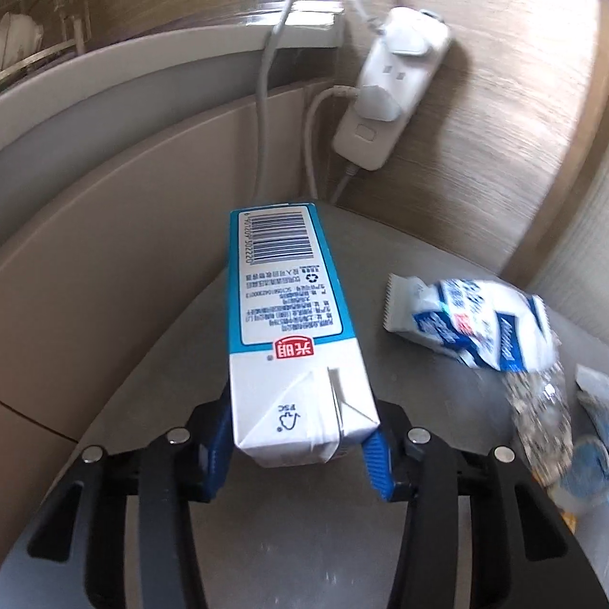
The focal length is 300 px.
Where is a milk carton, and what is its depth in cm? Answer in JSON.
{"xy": [297, 344], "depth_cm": 9.2}
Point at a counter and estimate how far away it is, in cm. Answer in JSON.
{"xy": [302, 542], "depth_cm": 10.3}
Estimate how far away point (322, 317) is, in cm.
10.1
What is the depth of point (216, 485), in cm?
6.8
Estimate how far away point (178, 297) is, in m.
0.17
